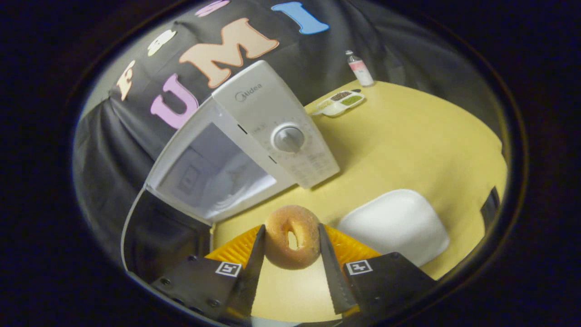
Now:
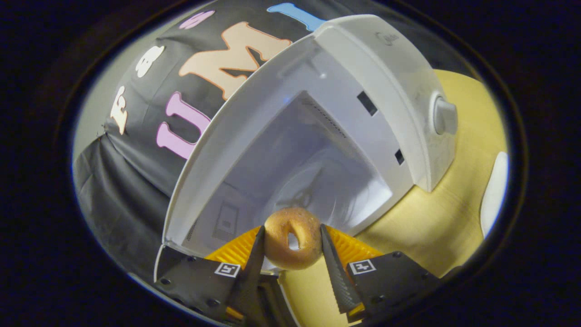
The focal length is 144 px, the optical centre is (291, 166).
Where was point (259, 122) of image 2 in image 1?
[194, 132]
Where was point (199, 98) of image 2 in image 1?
[190, 81]
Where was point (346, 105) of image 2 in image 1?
[231, 127]
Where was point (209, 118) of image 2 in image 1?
[196, 100]
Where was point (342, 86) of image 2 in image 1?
[228, 118]
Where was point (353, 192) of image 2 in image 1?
[259, 173]
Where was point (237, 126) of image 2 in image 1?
[187, 133]
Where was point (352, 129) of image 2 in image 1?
[234, 138]
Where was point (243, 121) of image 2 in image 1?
[189, 131]
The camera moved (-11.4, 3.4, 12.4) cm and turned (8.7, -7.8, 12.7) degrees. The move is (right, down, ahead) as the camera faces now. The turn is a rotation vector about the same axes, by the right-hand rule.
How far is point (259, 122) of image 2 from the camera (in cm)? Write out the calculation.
Match in image 1: (194, 132)
Lens distortion: too large to triangulate
Depth by eye ≈ 8.9 cm
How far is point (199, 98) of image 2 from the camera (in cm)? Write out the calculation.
Match in image 1: (190, 81)
Lens distortion: too large to triangulate
Depth by eye ≈ 39.7 cm
